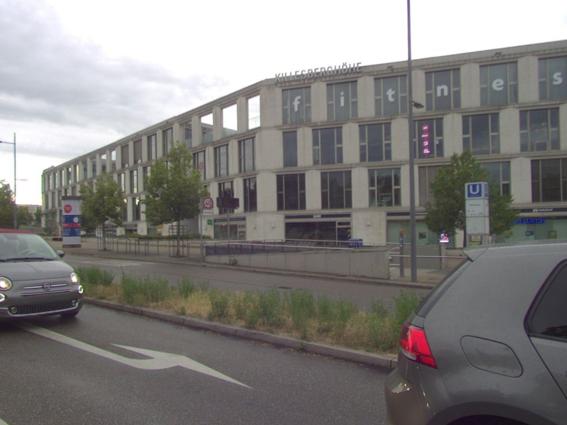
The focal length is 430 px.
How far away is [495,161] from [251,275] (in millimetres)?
27610

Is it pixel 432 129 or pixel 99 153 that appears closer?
pixel 432 129

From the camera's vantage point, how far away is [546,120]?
118ft

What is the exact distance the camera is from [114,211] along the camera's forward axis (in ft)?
92.8

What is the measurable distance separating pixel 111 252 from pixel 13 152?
1743 cm

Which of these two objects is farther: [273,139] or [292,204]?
[292,204]

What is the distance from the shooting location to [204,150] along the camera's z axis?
47.9 metres

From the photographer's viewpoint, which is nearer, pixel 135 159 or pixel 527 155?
pixel 527 155

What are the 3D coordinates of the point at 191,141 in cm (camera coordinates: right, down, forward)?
(-1084, -807, 4971)

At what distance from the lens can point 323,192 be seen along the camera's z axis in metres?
39.8

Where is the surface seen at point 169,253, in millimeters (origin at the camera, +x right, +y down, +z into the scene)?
(-8063, 2786, 29691)

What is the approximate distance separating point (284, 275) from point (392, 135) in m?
25.0

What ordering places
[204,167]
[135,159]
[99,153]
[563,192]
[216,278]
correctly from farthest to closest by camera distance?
1. [99,153]
2. [135,159]
3. [204,167]
4. [563,192]
5. [216,278]

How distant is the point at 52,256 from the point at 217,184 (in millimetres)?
39031

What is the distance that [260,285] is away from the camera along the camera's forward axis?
13.8 metres

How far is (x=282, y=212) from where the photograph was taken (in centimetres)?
4063

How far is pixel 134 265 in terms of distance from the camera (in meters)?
21.2

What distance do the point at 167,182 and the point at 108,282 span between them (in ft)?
44.8

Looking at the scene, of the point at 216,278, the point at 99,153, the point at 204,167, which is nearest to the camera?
the point at 216,278

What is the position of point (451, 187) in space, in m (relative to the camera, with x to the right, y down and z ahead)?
(10.05, -1.48, 26.68)

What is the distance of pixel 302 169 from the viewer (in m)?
39.9

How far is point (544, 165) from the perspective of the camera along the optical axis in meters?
36.5

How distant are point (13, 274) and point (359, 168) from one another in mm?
34712
